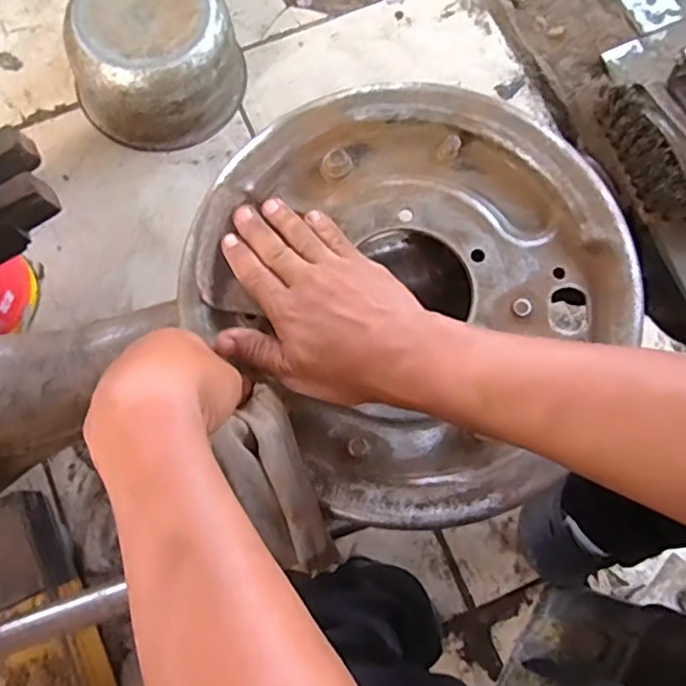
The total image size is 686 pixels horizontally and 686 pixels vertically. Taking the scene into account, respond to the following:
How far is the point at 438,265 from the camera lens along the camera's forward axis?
45.7 cm

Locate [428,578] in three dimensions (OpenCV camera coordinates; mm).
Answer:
(98, 273, 722)

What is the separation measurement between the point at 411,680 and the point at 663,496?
6.65 inches

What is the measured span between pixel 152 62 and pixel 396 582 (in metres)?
0.643

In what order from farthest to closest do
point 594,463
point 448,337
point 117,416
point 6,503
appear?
point 6,503 → point 448,337 → point 594,463 → point 117,416

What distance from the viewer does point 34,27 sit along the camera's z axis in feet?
2.781

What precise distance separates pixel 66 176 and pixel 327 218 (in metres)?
0.542

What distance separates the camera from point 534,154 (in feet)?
1.424

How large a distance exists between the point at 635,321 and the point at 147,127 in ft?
2.095

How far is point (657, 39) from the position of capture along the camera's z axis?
0.910m

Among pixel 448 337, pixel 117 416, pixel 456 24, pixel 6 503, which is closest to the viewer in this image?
pixel 117 416

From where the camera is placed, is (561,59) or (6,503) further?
(561,59)

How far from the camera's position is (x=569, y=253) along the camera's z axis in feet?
1.414

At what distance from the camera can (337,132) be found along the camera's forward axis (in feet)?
1.448

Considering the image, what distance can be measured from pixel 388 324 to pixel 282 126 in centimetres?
18.1

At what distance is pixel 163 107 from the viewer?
75.3 centimetres

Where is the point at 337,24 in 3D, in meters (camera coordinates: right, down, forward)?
(-0.009, -0.461, 0.891)

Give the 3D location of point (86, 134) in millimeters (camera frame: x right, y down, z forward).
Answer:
(-351, -285, 815)

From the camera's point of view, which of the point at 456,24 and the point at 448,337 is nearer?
the point at 448,337

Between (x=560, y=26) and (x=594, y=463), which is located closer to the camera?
(x=594, y=463)

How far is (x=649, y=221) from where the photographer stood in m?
0.455

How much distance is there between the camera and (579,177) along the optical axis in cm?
43.0
